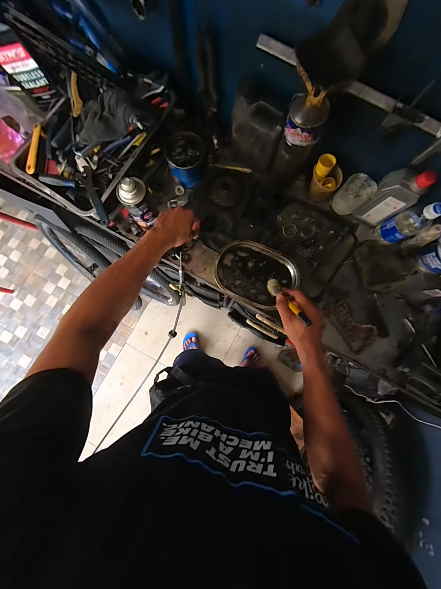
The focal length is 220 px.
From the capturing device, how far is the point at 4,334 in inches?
57.75

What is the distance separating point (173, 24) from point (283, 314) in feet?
2.113

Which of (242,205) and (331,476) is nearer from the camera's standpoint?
(331,476)

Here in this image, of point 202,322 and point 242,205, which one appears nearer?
point 242,205

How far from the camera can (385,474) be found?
2.560 ft

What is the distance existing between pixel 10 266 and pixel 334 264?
196.4 centimetres

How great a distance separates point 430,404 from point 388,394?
20.15 inches

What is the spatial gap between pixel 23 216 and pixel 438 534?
8.522 ft

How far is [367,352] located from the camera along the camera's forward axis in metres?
0.579

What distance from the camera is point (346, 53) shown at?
34.7cm

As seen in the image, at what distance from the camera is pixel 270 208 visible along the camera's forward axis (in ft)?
2.048

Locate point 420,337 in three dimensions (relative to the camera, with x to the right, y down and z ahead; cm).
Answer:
(51.0, 10.9, 56.7)

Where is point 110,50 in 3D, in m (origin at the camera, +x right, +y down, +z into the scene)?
(-0.245, -0.546, 0.497)

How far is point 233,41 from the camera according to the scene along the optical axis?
0.422m

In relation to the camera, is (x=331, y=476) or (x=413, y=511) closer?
(x=331, y=476)

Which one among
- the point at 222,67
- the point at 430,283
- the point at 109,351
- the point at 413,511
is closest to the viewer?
the point at 222,67

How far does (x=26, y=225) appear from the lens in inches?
62.14

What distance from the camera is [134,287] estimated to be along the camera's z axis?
1.334ft

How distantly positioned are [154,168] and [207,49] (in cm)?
27.5

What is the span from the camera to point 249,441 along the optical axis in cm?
28.1

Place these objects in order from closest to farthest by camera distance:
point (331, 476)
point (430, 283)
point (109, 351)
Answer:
point (331, 476) < point (430, 283) < point (109, 351)

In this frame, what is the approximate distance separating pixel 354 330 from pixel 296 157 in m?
0.457

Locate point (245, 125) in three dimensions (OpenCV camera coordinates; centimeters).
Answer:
(5.9, -40.3, 53.1)
